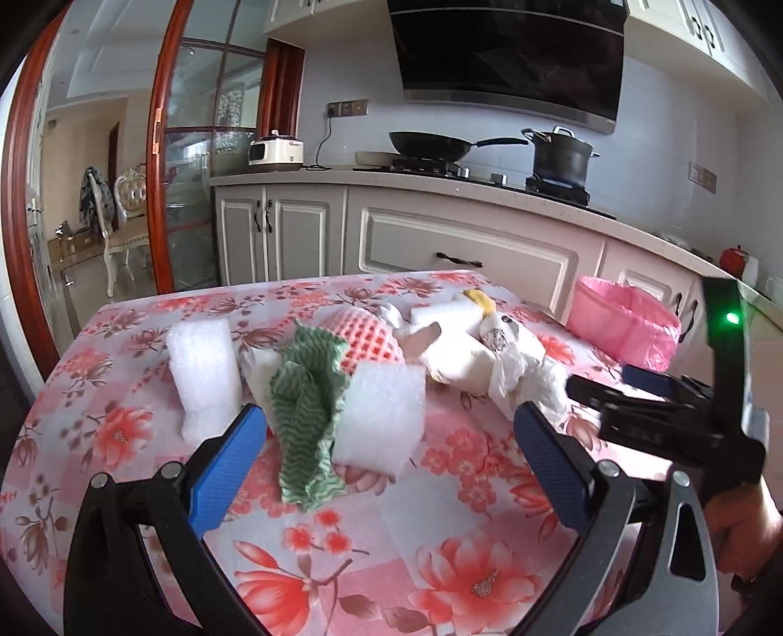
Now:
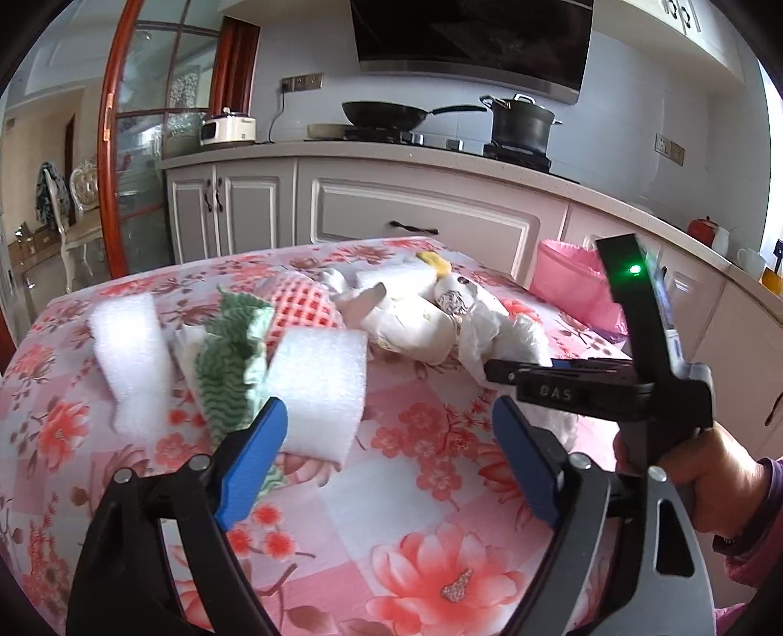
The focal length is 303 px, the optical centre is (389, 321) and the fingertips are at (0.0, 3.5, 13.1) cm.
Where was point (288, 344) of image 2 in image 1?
[361, 375]
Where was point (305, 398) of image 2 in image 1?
[375, 422]
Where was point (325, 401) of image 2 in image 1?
[390, 425]
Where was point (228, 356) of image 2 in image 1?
[304, 382]
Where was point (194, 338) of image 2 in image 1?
[263, 360]
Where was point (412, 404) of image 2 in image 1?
[457, 429]
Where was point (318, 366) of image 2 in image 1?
[385, 395]
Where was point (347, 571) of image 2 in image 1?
[395, 566]
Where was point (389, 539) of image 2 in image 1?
[432, 541]
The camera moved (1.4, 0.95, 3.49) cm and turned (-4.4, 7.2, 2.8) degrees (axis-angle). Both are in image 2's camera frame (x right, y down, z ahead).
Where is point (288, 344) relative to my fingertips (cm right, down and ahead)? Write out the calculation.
Match in image 1: (361, 375)
Lens distortion: too large to triangulate
Depth ≈ 16.6 cm
Right of the camera ≈ -5.8 cm
Down from the camera ≈ 1.3 cm
Offset = (right, down, depth) - fingertips = (-5.8, 1.3, 16.6) - (0.0, 3.5, 13.1) = (-5.8, -2.2, 3.5) cm
Would the fingertips close on that exact spot? no
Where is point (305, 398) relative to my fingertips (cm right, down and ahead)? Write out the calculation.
Match in image 1: (375, 422)
Lens distortion: too large to triangulate
Depth ≈ 14.4 cm
Right of the camera ≈ -4.2 cm
Down from the camera ≈ 3.9 cm
Offset = (right, down, depth) - fingertips = (-4.2, 3.9, 14.4) - (0.0, 3.5, 13.1) = (-4.2, 0.4, 1.3) cm
Would the fingertips close on that exact spot? maybe
